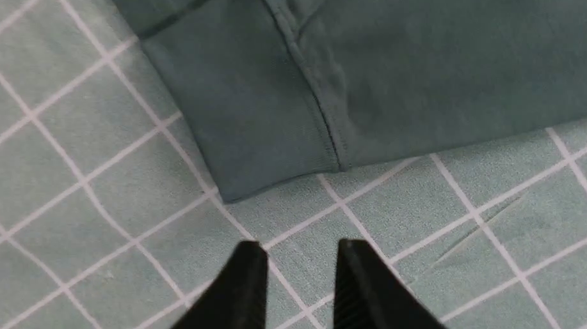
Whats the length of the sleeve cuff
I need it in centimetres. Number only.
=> 8.5
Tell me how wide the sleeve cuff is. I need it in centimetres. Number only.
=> 5.3
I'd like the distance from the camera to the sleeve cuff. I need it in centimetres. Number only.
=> 24.8
